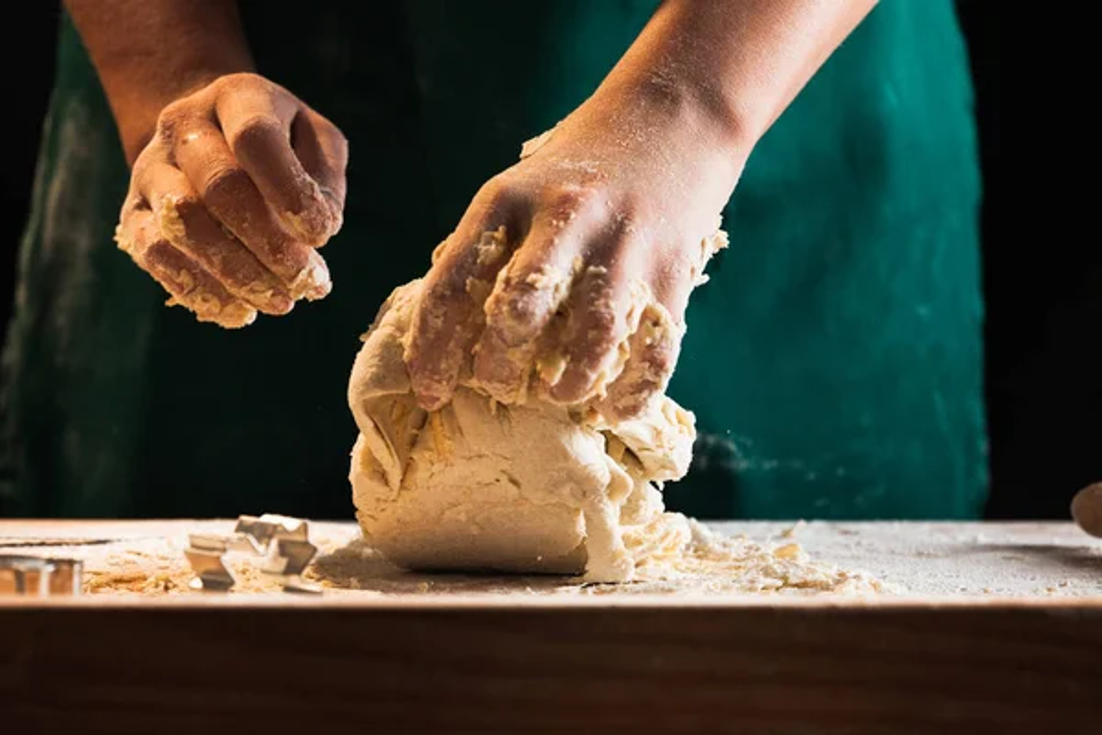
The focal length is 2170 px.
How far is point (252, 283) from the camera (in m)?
1.20
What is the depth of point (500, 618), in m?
0.93
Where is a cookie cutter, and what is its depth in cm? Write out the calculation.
Pixel: (256, 544)
Endpoints: (188, 559), (316, 548)
Apparent size = √((316 − 188)² + (559 − 548)²) = 128 px
Actual size ≈ 6.2 cm
Distance from the camera = focal length × actual size / apparent size = 2170 × 6.2 / 128 = 105.1 cm
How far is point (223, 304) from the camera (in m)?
1.23
